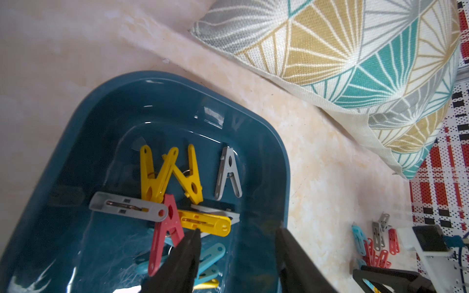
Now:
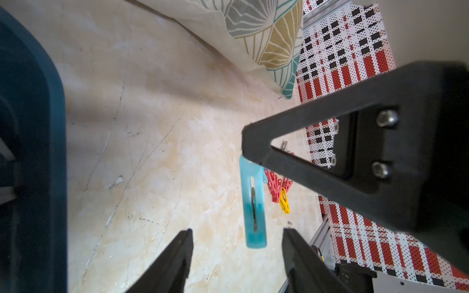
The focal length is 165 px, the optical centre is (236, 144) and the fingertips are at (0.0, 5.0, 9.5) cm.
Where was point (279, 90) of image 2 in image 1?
[400, 169]
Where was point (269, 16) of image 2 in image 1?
[413, 119]
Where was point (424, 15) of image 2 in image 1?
out of view
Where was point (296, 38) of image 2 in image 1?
[434, 131]
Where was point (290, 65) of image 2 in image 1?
[420, 152]
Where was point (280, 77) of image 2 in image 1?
[406, 160]
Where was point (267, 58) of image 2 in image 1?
[396, 144]
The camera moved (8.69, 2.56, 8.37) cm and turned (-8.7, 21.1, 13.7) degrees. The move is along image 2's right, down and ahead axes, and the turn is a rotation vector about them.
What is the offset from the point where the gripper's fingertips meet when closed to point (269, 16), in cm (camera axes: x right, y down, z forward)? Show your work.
Match in image 1: (413, 119)
Lens distortion: small, but non-square pixels can throw off triangulation
Depth by eye ≈ 19.4 cm
Right of the camera ≈ 3.8 cm
Down from the camera ≈ -14.1 cm
From the fingertips = (right, down, depth) − fingertips = (3.8, -14.1, 19.4) − (0.0, 5.0, 9.5) = (3.8, -19.1, 9.9) cm
Between the fingers? no
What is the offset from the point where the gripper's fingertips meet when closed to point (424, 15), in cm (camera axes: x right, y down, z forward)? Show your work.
Match in image 1: out of view, so can't triangulate
Depth by eye ≈ 7.8 cm
Right of the camera ≈ 8.9 cm
Down from the camera ≈ -5.8 cm
From the fingertips = (right, down, depth) − fingertips = (8.9, -5.8, 7.8) − (0.0, 5.0, 9.5) = (8.9, -10.8, -1.7) cm
Between the fingers? no
